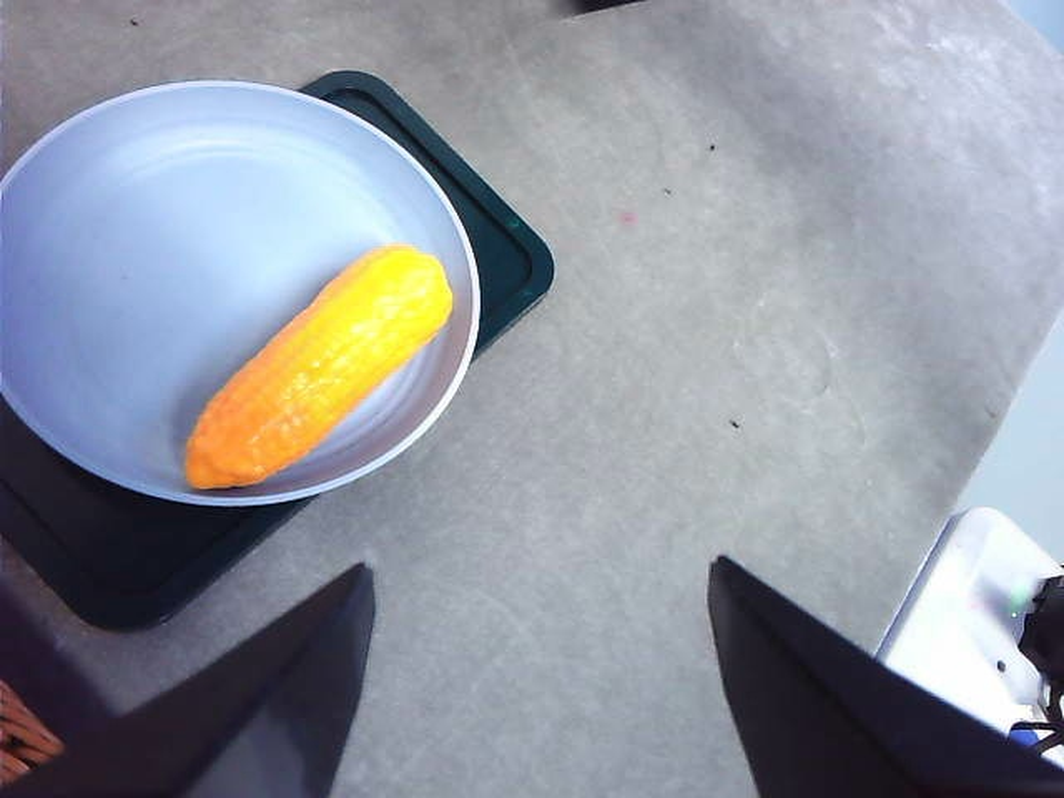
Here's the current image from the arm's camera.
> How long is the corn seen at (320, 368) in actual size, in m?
approximately 0.134 metres
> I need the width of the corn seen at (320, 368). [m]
approximately 0.042 metres
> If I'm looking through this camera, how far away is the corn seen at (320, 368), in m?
approximately 0.292 metres
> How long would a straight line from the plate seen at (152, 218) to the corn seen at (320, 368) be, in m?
approximately 0.117 metres
